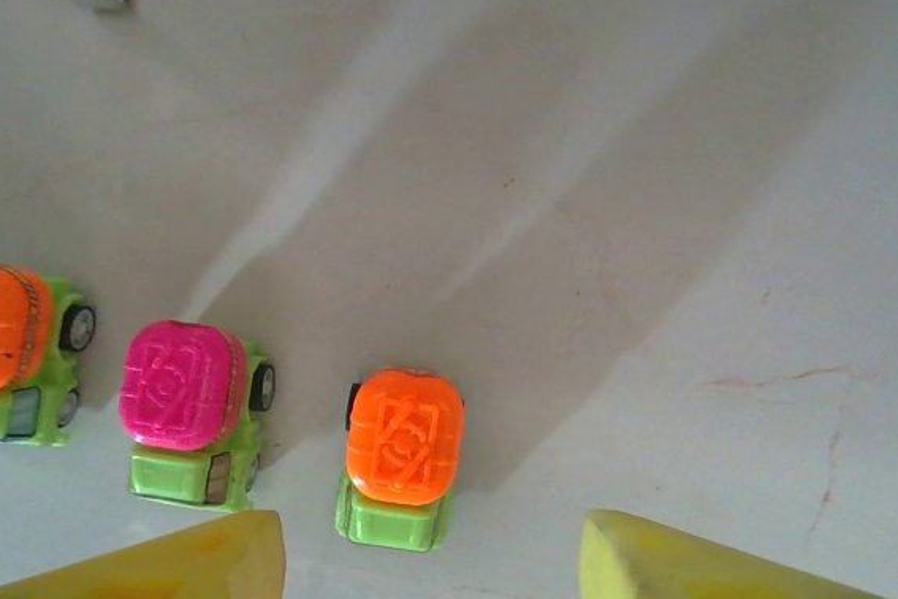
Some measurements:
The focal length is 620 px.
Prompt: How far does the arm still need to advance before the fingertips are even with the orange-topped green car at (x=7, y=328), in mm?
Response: 54 millimeters

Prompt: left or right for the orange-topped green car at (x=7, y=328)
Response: left

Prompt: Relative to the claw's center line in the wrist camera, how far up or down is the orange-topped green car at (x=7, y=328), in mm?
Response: up: 8 millimeters

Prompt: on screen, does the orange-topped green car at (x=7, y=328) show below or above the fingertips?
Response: above

